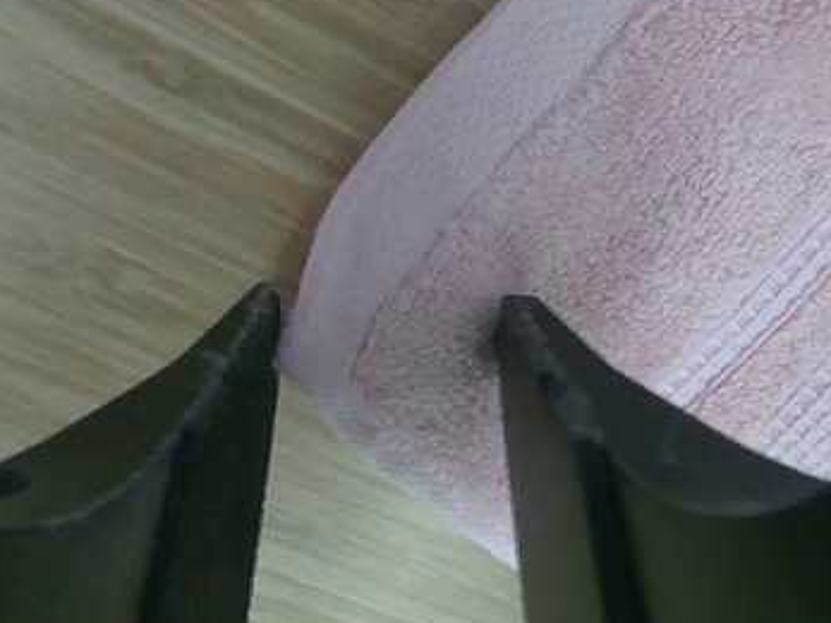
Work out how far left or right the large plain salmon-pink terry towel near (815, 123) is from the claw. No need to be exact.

7cm to the right

